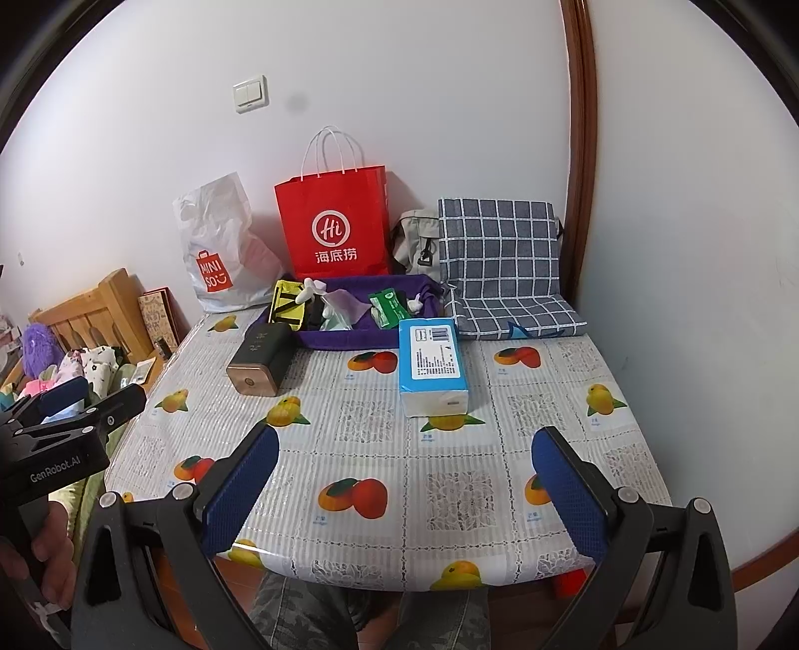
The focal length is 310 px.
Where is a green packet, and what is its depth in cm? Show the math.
Location: (387, 312)
Endpoints: (373, 317), (398, 301)
Span in pixels = sqrt((398 - 373)^2 + (317 - 301)^2) = 30 px
Real span ≈ 5.8 cm
Distance = focal length * real span / span in pixels = 310 * 5.8 / 30 = 59.9 cm
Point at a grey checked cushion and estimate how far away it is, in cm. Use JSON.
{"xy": [500, 249], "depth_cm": 59.7}
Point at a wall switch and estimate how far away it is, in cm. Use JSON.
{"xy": [256, 100], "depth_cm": 50.9}
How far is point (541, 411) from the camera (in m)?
0.409
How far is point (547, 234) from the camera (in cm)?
59.3
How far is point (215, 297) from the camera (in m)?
0.638
